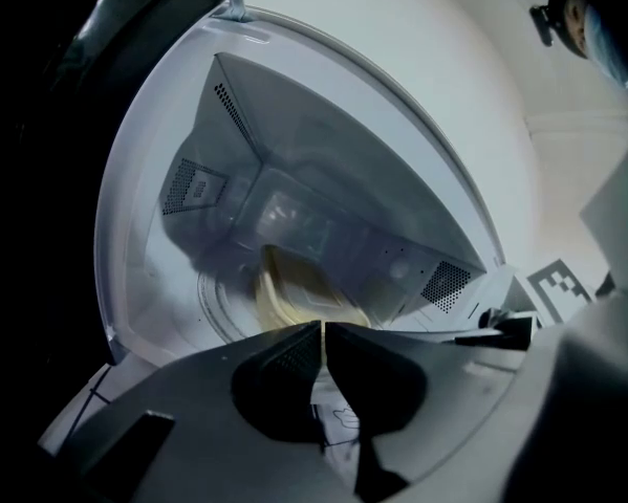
[request] Is the spot at (242, 188) nearer to the camera than the spot at (288, 186), or the other way round?
[reply] the spot at (242, 188)
[request] Tell me: the spot at (279, 154) or the spot at (278, 174), which is nearer the camera?
[reply] the spot at (279, 154)
[request] From this vantage point, how far off is the spot at (433, 323)? Roughly is fine.
[reply] 158 mm
[request] Please report how much more distance separates the camera from the spot at (267, 222) than from the spot at (252, 180). Roughly is fine.
[reply] 58 mm
